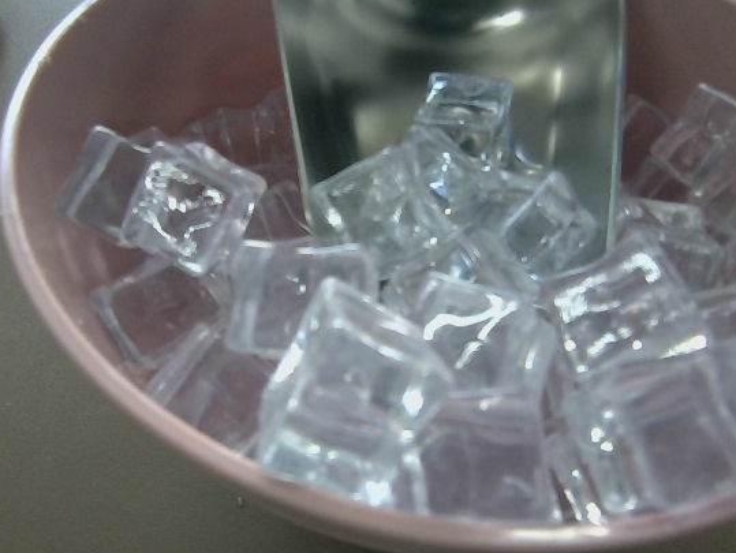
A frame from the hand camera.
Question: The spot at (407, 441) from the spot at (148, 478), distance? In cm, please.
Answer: ~12.5 centimetres

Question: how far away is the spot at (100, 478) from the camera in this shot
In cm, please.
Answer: 21.2 centimetres from the camera.

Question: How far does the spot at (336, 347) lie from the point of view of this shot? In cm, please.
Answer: It's 13.0 centimetres away.

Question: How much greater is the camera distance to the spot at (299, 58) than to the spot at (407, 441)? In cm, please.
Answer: Depth difference is 6.7 centimetres.

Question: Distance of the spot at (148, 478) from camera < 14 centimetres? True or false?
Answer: False

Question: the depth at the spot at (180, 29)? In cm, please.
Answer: It's roughly 20.2 centimetres from the lens.

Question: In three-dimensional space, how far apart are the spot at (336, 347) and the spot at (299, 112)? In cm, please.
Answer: Around 9.0 centimetres, point to point.

